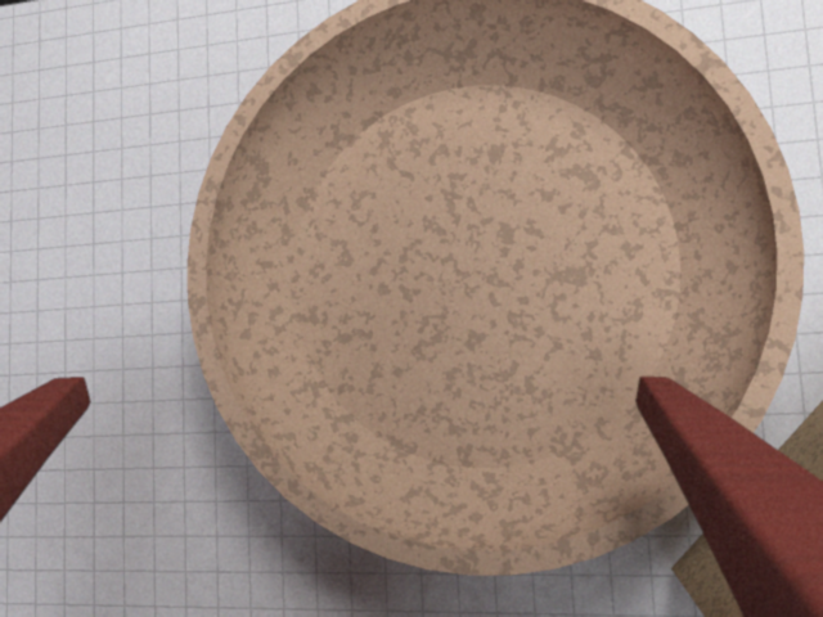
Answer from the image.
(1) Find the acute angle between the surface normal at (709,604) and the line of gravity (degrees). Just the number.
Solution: 90
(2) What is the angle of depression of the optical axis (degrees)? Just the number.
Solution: 79
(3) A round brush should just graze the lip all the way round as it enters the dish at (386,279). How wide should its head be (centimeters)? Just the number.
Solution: 12.6
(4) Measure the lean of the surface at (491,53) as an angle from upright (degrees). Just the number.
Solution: 44
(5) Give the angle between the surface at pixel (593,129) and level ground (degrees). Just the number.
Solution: 0
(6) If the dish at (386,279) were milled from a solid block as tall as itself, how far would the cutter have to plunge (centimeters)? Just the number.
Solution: 2.1
